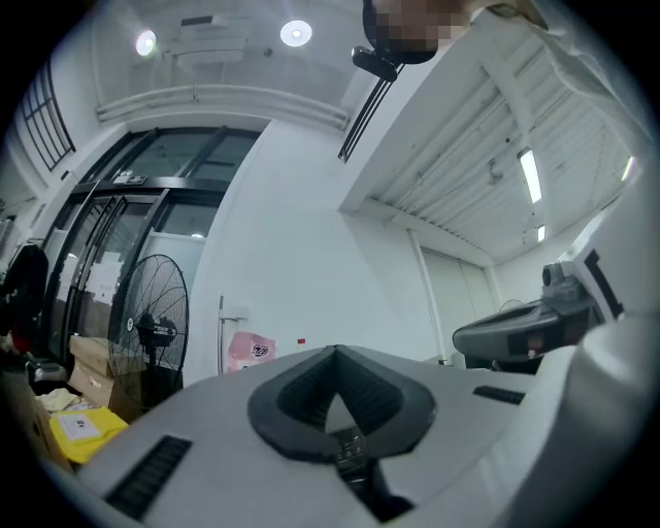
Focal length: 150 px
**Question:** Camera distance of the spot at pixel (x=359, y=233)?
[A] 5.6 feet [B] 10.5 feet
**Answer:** [A] 5.6 feet

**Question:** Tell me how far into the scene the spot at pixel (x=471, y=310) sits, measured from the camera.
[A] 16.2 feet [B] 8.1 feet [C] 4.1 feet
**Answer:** [B] 8.1 feet

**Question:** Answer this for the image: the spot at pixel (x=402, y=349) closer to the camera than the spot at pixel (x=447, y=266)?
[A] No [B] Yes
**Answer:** [B] Yes

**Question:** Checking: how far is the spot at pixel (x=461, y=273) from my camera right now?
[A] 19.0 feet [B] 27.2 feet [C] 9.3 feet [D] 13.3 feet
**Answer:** [C] 9.3 feet

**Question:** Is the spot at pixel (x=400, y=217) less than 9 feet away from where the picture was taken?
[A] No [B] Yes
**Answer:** [B] Yes

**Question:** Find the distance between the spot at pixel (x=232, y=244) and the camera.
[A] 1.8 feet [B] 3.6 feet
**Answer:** [B] 3.6 feet

